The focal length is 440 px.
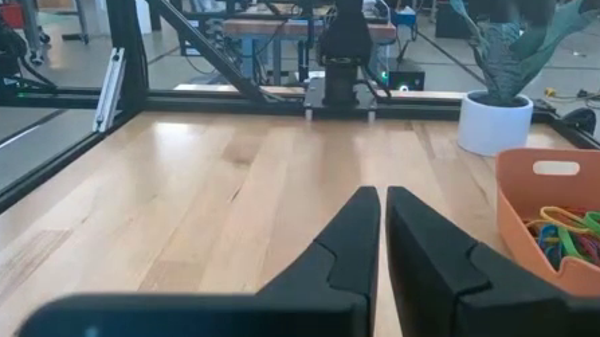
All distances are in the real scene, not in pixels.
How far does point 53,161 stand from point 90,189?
0.10 m

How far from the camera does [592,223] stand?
354 millimetres

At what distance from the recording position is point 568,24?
1.772ft

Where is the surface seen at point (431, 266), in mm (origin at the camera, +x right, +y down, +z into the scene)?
(22, 16, 71)

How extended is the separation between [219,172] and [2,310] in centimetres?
26.6

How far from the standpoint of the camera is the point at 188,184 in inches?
20.99

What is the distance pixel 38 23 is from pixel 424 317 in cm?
513.4

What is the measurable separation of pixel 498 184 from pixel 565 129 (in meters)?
0.36

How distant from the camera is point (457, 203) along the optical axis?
1.601 ft

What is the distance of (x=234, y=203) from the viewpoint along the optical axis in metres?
0.49

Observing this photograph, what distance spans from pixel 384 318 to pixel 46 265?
0.944ft

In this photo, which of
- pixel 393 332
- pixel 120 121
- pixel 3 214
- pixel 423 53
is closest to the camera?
pixel 393 332

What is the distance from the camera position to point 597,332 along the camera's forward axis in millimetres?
34

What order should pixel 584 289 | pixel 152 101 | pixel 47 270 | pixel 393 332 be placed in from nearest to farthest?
pixel 584 289, pixel 393 332, pixel 47 270, pixel 152 101

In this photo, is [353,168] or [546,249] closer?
[546,249]

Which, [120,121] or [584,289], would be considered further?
[120,121]

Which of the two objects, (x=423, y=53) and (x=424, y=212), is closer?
(x=424, y=212)

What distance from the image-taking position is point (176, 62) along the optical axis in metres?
0.84

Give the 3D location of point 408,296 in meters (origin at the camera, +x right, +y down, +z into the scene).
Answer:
(0.022, 0.025, 0.086)

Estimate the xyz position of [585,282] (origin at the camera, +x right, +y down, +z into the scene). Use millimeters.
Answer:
(177, 71, 259)

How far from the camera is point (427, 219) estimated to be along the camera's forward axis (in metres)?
0.09

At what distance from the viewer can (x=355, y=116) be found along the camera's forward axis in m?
0.75

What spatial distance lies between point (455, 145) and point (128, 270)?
47.7 centimetres
